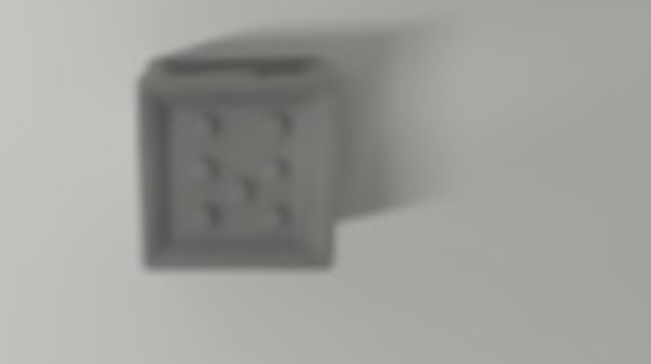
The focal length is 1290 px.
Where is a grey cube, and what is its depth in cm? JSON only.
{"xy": [239, 132], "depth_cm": 35.6}
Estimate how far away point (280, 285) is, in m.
0.420
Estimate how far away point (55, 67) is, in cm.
40.1
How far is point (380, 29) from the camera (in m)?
0.397
